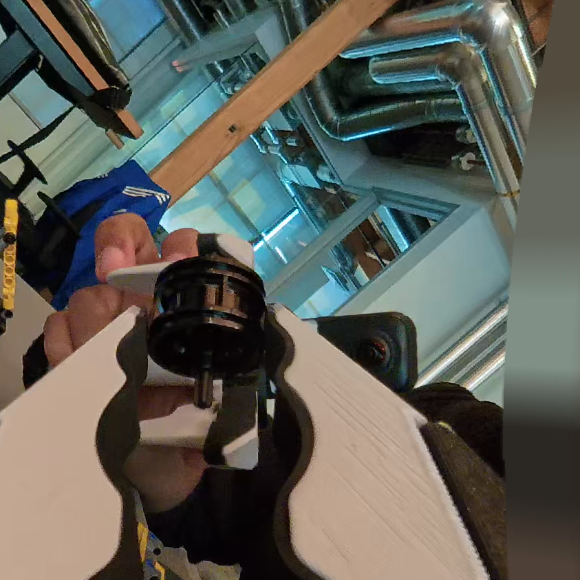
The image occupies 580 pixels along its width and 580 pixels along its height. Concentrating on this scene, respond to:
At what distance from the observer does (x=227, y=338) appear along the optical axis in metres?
0.14

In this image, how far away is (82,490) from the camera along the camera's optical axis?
0.243 feet

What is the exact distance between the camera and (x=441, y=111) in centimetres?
359.7

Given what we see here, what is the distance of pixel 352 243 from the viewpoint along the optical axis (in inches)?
205.16

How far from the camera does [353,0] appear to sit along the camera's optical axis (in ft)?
10.06

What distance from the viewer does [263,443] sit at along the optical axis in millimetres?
425

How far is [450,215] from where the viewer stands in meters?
3.56

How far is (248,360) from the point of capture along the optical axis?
144 mm

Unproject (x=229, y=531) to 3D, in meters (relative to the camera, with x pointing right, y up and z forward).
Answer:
(-0.048, -0.188, 0.403)

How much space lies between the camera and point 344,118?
426.3 cm

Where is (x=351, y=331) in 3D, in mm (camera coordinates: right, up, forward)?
(30, -25, 304)
